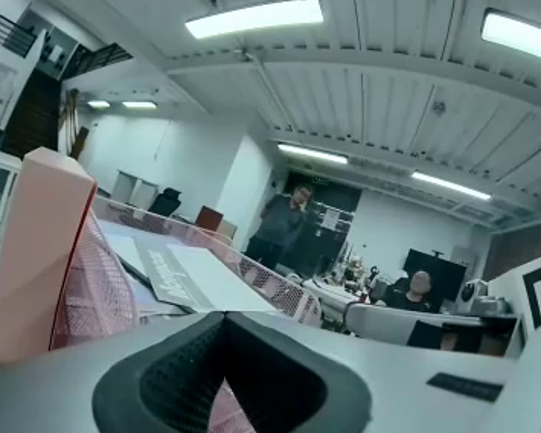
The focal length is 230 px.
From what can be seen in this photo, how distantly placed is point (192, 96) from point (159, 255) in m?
3.965

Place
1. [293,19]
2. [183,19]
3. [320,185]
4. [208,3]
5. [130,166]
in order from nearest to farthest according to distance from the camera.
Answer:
[293,19] → [208,3] → [183,19] → [130,166] → [320,185]

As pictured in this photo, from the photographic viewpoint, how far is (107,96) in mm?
4013

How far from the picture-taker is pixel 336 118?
321.4 cm

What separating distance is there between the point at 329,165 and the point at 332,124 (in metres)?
1.421

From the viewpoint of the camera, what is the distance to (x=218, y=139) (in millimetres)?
3731

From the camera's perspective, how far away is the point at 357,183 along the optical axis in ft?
15.598

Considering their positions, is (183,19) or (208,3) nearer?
(208,3)

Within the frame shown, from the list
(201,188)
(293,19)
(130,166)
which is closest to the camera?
(293,19)

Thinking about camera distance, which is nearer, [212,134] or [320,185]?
[212,134]

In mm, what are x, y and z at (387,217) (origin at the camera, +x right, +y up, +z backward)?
(2457, -37, -4737)

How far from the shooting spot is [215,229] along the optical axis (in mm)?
3380

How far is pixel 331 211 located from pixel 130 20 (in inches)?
192.10

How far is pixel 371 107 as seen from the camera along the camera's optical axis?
2675 mm

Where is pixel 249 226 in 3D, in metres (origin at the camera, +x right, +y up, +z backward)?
(-0.420, -0.201, -4.603)

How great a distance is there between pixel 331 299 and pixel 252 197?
2863mm

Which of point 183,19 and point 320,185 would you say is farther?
point 320,185

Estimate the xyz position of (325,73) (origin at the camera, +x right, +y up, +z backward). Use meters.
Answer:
(0.668, 1.572, -2.334)

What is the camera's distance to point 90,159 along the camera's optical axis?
15.070 ft

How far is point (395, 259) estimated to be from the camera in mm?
4601

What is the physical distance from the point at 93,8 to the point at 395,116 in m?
3.894

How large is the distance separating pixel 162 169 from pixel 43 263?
14.224 ft

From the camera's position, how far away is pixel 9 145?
278.9cm
